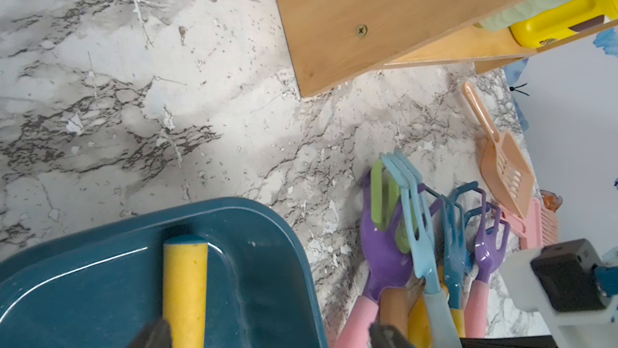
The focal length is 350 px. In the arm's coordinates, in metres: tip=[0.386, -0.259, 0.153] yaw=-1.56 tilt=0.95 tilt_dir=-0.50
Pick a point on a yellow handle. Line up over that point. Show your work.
Yellow handle: at (186, 251)
Where the gripper would land: (138, 303)
Error right in the image: about 0.016 m
Error up in the image: about 0.026 m
Image right, in the arm's axes = (cos(yaw), sin(yaw)) = (cos(-1.56), sin(-1.56)) = (0.011, -1.000)
Image up, in the arm's axes = (-sin(yaw), cos(yaw)) = (1.000, 0.011)
Move = error right * image right + error up * image up = 0.016 * (0.011, -1.000) + 0.026 * (1.000, 0.011) = (0.026, -0.016) m
Target = tip + move = (0.386, -0.259) + (0.026, -0.016) = (0.412, -0.275) m
Distance to move = sqrt(0.026^2 + (-0.016)^2) = 0.031 m
Lined up to begin with (within 0.02 m)? 0.031 >= 0.02, so no
